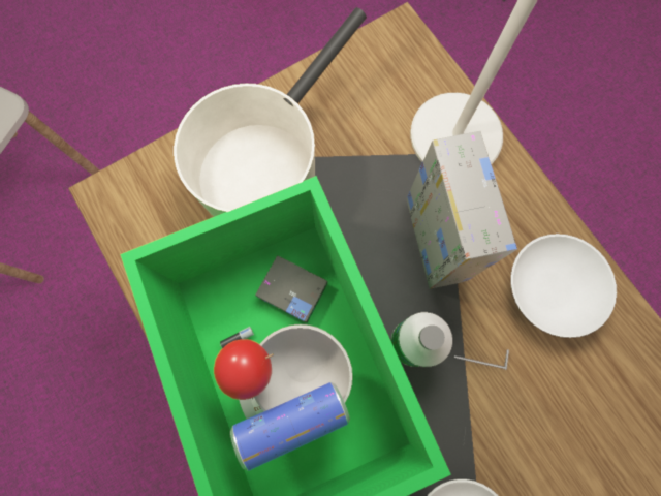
The camera sees pixel 197,435 at a depth of 21.2 inches.
The camera depth at the pot seen at 252,136 is 31.2 inches.
Looking through the camera, the bottle seen at 421,340 is about 22.5 inches away.
In the comparison between the bowl seen at 563,285 and the box seen at 459,211, the closer to the camera is the box.
Pixel 378,344 is at a depth of 21.7 inches.
Comparing how far pixel 266,181 and pixel 70,341 are from the camera, the nearer is pixel 266,181.
The distance between the lens and pixel 360,47 is 33.1 inches.
